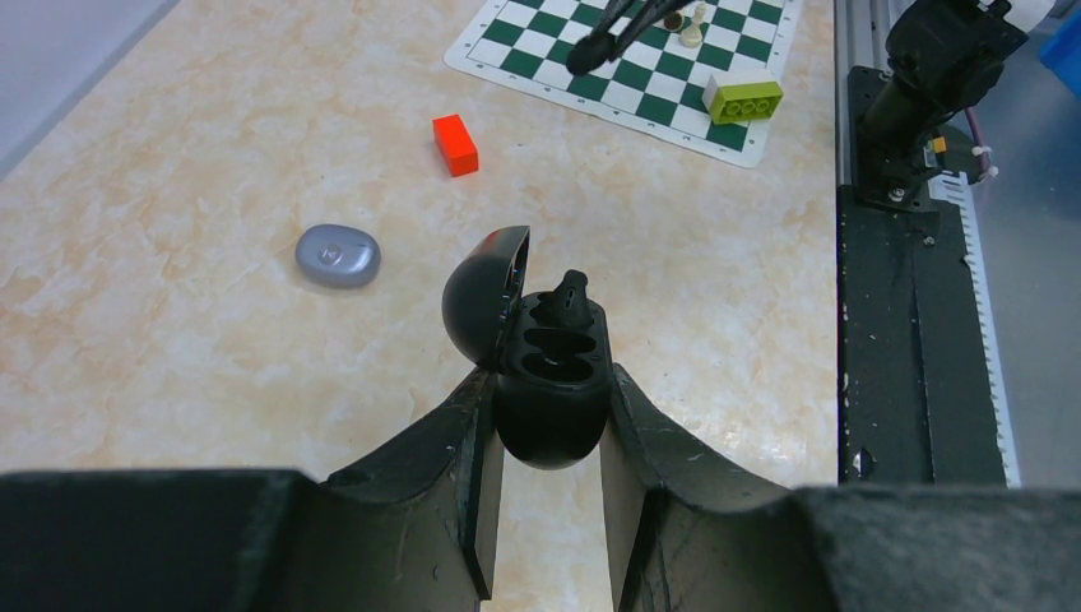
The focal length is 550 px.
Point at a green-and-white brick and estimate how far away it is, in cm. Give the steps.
Position in the image: (741, 96)
Edge pixels: (702, 99), (781, 93)
Size in the image = √((781 - 702)² + (99 - 93)²) = 79 px
Real size ≈ 7.5 cm
Depth = focal length × real size / size in the image = 550 × 7.5 / 79 = 52.2 cm
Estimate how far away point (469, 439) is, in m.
0.093
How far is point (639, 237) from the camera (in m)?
0.480
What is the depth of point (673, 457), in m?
0.083
